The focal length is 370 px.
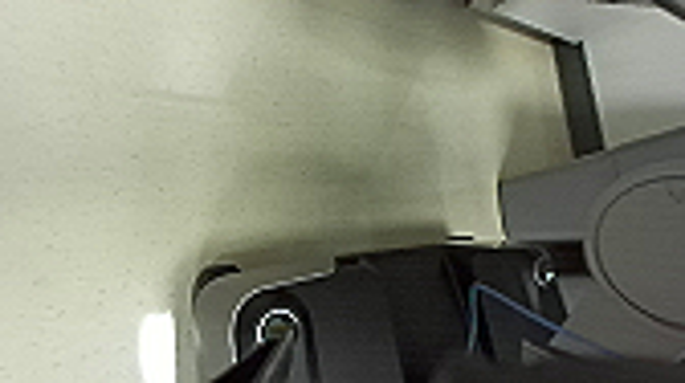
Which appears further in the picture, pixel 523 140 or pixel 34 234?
pixel 523 140

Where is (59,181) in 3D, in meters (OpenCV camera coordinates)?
(-0.473, -0.017, 0.618)

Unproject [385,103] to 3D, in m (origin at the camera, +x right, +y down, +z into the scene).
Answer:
(0.115, -0.236, 0.996)

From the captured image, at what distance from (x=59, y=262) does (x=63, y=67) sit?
340mm

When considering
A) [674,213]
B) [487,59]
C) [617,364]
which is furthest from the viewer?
[487,59]

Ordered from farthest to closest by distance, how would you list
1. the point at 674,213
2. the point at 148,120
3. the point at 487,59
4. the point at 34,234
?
1. the point at 487,59
2. the point at 148,120
3. the point at 34,234
4. the point at 674,213

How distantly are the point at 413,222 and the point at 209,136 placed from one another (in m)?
0.539

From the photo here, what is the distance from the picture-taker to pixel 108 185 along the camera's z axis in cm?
64.9

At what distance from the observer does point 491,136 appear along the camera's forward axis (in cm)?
118.9

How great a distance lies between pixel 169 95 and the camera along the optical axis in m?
0.724

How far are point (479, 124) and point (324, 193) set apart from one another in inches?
24.11

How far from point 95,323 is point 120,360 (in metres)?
0.073

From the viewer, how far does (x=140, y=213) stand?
0.663 metres

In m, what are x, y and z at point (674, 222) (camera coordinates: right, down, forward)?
(0.257, 0.024, 0.286)

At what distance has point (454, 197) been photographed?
41.67 inches

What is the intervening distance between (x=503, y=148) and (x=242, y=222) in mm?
886

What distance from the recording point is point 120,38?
2.304ft

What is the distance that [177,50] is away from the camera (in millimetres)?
749

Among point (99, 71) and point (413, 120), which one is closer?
point (99, 71)

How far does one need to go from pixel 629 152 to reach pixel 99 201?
1085mm

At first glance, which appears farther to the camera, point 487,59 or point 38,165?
point 487,59

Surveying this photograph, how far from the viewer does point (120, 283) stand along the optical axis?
0.631 m

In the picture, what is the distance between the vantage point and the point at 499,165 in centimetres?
118.1
